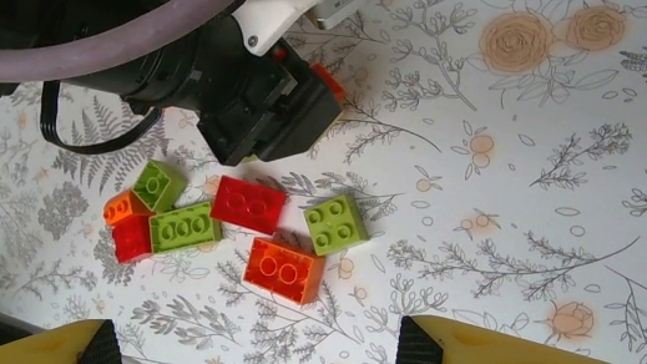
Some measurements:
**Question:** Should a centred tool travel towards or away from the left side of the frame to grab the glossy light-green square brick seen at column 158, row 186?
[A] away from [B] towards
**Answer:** [B]

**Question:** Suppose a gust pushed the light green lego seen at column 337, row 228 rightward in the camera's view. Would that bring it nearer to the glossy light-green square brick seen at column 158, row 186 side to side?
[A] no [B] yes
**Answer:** [A]

